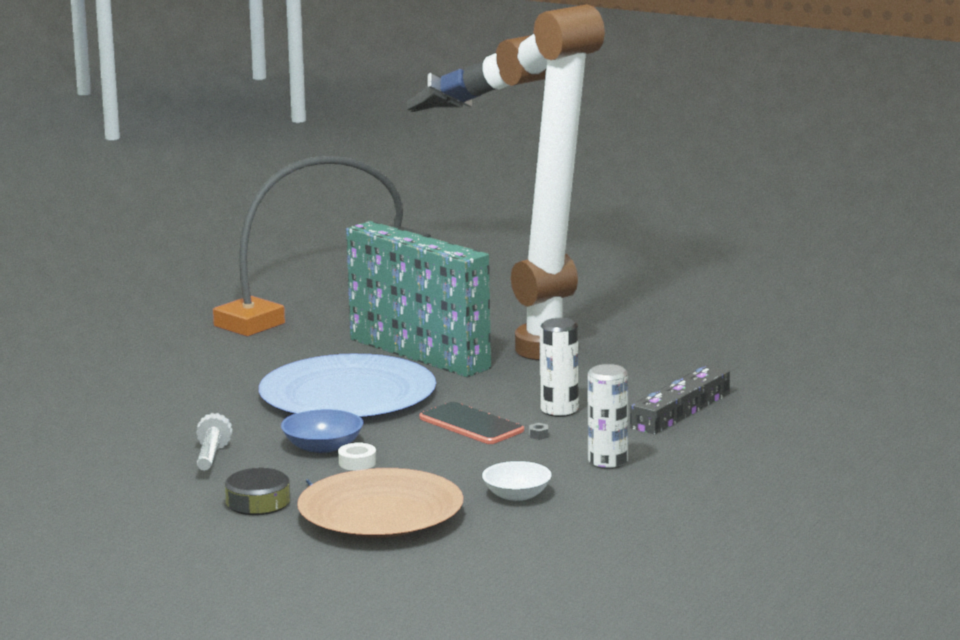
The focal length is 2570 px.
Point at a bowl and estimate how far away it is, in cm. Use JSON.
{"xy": [322, 429], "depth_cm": 360.3}
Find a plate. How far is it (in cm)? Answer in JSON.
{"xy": [347, 384], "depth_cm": 378.4}
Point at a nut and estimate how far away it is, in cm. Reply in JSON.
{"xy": [538, 431], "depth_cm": 357.2}
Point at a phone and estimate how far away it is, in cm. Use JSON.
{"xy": [472, 422], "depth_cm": 362.1}
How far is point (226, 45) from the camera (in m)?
5.87
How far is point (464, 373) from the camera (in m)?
3.81
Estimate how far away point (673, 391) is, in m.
3.64
